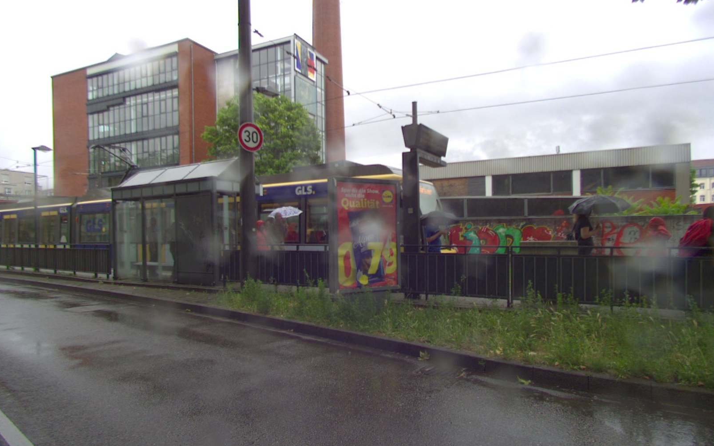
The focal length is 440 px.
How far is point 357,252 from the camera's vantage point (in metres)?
7.29

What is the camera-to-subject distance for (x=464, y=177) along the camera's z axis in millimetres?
23699

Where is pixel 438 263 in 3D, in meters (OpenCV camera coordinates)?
(1.43, 0.69, 7.77)

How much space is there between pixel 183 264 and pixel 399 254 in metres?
6.10

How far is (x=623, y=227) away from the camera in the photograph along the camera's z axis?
15696 mm

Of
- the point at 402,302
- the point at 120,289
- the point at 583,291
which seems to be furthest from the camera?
the point at 120,289

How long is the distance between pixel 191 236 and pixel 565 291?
8336 millimetres

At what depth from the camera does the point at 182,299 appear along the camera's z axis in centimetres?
943

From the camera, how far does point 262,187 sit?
11915mm

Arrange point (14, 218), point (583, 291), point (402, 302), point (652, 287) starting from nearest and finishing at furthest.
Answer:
1. point (652, 287)
2. point (583, 291)
3. point (402, 302)
4. point (14, 218)

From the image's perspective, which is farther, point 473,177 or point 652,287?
point 473,177

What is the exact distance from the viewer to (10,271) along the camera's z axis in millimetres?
16738

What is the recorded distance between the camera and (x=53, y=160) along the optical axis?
149ft

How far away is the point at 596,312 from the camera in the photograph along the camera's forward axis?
6.57 meters

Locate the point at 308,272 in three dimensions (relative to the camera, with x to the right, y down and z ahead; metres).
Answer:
(-1.00, 1.00, 9.06)

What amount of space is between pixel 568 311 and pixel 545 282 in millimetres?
529

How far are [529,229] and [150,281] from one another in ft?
42.3

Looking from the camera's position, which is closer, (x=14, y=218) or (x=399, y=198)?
(x=399, y=198)

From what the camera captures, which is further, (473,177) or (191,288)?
(473,177)

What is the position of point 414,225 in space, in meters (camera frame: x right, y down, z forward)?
(1.05, 0.04, 8.07)

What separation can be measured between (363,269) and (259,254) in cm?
322

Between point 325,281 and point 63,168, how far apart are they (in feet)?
156

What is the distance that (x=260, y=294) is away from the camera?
27.3ft
